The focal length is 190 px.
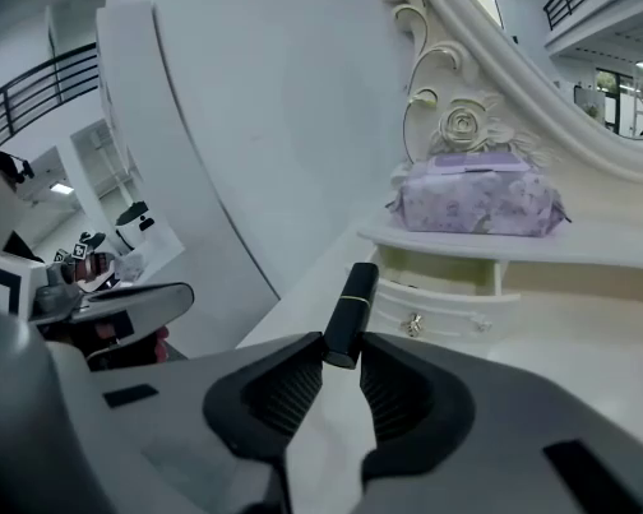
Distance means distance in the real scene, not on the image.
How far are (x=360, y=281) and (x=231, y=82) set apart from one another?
588mm

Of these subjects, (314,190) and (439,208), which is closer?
(439,208)

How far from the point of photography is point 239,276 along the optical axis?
983mm

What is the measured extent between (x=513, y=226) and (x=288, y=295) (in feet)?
1.037

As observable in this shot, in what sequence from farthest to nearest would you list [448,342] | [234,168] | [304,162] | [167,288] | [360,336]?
[234,168] > [304,162] > [448,342] > [167,288] > [360,336]

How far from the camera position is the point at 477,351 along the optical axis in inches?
5.97

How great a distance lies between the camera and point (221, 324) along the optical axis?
954 millimetres

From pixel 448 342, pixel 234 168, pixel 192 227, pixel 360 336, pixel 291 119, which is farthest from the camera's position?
pixel 192 227

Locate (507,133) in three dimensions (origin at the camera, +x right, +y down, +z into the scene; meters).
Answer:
(0.220, -0.146, 0.141)

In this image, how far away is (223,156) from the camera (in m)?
0.598

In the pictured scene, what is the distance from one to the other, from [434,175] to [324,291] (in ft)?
0.730

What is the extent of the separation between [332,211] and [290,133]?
20.7 centimetres

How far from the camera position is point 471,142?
164 millimetres

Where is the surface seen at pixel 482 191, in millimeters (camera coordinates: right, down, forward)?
(140, -55, 128)

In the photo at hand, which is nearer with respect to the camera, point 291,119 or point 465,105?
point 465,105

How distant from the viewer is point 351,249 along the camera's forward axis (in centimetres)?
36.6

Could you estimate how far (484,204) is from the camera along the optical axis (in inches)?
5.24

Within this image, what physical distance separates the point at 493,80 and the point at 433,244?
21.0cm

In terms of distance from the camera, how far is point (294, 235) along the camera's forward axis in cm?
63.8

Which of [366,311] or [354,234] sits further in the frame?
[354,234]

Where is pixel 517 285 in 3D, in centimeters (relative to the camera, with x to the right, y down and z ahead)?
(25.1, 4.4, 17.8)

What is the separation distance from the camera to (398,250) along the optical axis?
0.247m

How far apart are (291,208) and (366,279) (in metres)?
0.472
